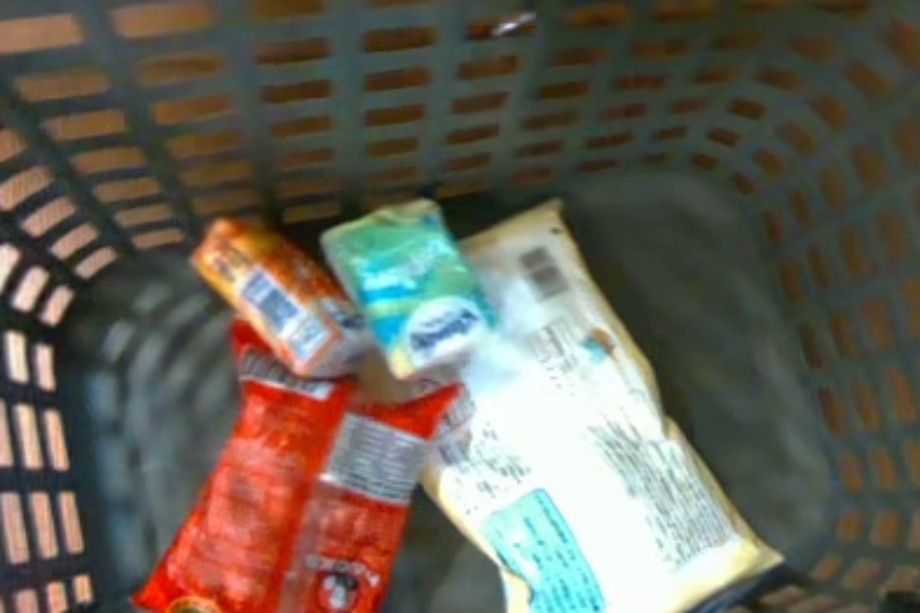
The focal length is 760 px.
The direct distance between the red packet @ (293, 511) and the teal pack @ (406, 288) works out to 103 mm.
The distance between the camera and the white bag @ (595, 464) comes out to 338 mm.
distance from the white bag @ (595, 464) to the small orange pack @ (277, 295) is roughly 154 mm
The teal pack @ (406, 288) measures 48 mm across.
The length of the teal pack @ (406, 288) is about 73 mm.
